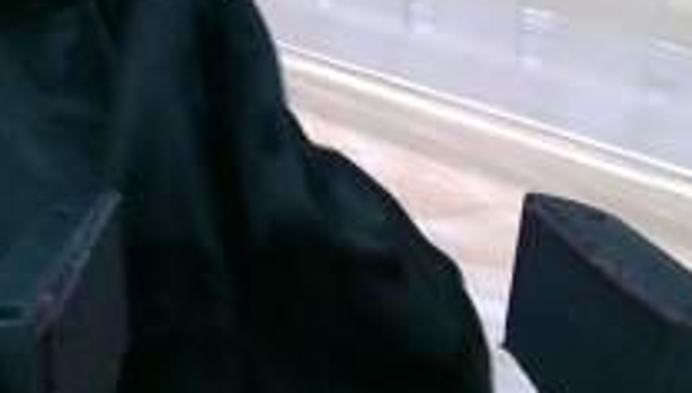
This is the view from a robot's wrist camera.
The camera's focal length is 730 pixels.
distance the spot at pixel (x=487, y=288) and the spot at (x=224, y=288)
In centimetres, please. Leave out the unit. 10.8
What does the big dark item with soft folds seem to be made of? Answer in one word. Fabric
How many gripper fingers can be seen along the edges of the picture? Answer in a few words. Two gripper fingers
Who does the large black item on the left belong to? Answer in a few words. Can't tell from the photo
